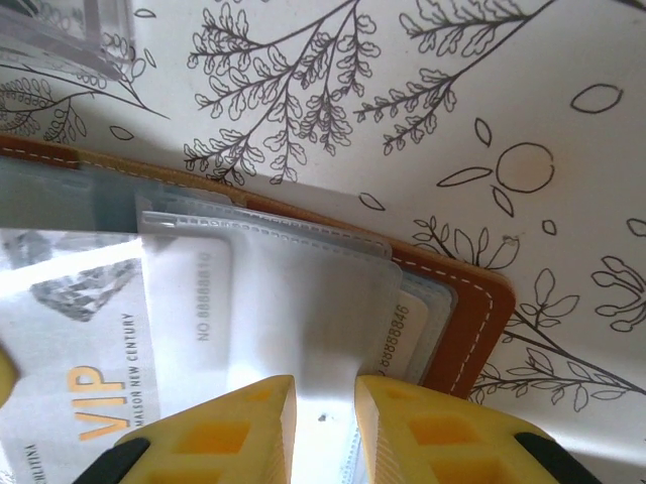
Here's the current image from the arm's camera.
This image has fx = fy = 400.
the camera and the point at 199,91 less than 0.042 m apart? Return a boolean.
False
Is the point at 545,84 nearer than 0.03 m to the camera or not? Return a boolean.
False
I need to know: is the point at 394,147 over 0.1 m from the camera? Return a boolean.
False
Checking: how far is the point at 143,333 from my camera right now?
0.094 m
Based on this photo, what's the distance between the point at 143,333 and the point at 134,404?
0.026 m
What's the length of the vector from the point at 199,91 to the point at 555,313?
0.084 m
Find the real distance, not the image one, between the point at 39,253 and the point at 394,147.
0.074 m
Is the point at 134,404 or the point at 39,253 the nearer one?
The point at 39,253
